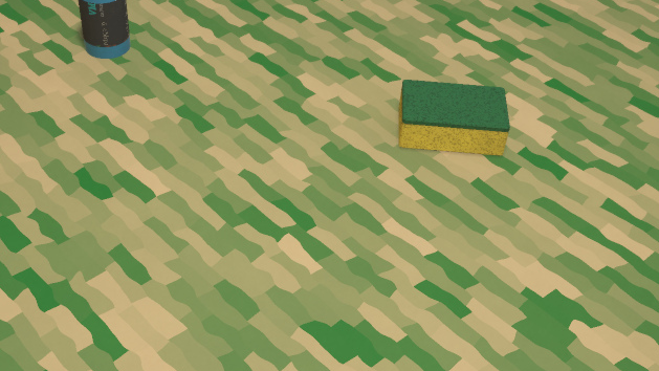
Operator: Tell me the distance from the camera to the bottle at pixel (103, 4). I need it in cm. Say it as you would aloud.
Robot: Ninety-four centimetres.
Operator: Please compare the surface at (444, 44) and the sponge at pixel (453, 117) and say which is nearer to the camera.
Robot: The sponge at pixel (453, 117).
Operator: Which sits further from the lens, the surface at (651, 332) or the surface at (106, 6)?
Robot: The surface at (106, 6).
